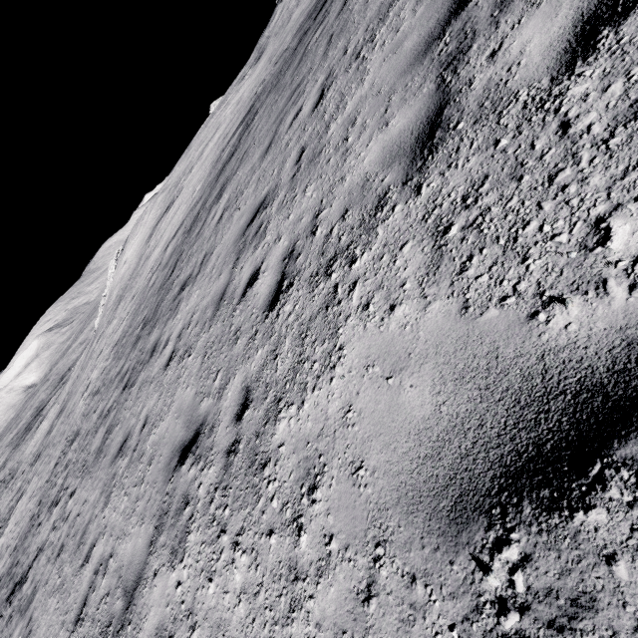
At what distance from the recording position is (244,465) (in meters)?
2.96

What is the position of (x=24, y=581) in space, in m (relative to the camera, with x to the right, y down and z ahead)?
(-9.30, 8.29, 10.07)

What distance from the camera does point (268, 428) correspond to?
288 cm

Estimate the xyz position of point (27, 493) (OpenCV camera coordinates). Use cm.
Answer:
(-2055, 1233, 2248)

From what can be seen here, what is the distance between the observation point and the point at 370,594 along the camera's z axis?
64.1 inches

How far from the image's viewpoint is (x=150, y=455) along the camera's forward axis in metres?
5.32

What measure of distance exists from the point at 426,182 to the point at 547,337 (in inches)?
61.6

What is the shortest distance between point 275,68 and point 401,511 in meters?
18.3

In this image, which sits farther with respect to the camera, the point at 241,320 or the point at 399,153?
the point at 241,320

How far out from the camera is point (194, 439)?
162 inches

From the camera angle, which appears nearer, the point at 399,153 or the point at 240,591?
the point at 240,591

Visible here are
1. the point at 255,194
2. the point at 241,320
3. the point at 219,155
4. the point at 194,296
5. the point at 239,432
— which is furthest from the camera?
the point at 219,155

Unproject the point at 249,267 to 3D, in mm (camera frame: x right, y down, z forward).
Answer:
(-1101, -816, 5070)

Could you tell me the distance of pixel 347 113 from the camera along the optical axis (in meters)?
4.39

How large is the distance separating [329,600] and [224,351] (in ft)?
10.6

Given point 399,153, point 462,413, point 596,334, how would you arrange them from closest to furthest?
point 596,334, point 462,413, point 399,153

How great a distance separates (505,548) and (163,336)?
331 inches

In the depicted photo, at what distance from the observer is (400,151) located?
296 cm

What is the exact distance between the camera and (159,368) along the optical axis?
725 cm

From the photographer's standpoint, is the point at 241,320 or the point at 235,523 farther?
the point at 241,320

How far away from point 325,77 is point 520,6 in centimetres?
447

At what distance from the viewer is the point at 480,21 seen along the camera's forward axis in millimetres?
2762

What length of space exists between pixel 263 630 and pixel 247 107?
64.0 feet
